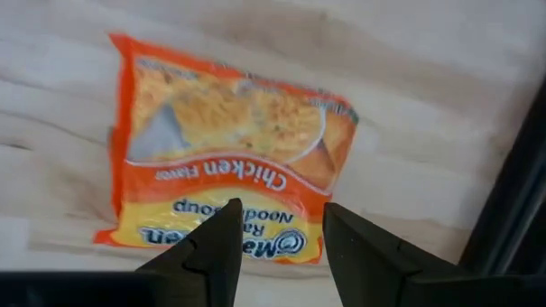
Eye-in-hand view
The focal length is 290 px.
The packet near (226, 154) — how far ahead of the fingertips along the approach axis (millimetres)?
Around 54mm.
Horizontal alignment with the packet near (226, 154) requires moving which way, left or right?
Left.
